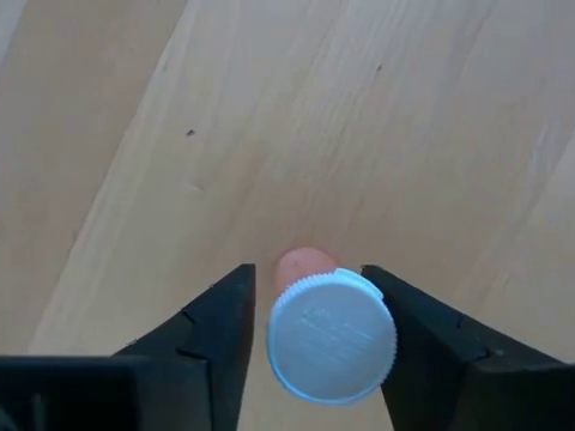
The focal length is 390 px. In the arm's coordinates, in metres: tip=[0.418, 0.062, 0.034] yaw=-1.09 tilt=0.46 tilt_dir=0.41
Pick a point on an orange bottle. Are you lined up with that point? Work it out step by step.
Orange bottle: at (325, 329)
Where the gripper would land: (309, 286)
Offset right in the picture ≈ -0.001 m
Offset up in the picture ≈ -0.006 m
Picture right, in the arm's axes = (cos(yaw), sin(yaw)) = (cos(-1.09), sin(-1.09)) = (0.462, -0.887)
Picture up, in the arm's axes = (-sin(yaw), cos(yaw)) = (0.887, 0.462)
Move = offset right × picture right + offset up × picture up = -0.001 × (0.462, -0.887) + (-0.006) × (0.887, 0.462) = (-0.006, -0.002) m
Goal = tip + move = (0.418, 0.062) + (-0.006, -0.002) = (0.412, 0.060) m
Length of the move = √((-0.006)² + (-0.002)²) = 0.006 m
Lined up (within 0.02 m)? 0.006 < 0.02, so yes
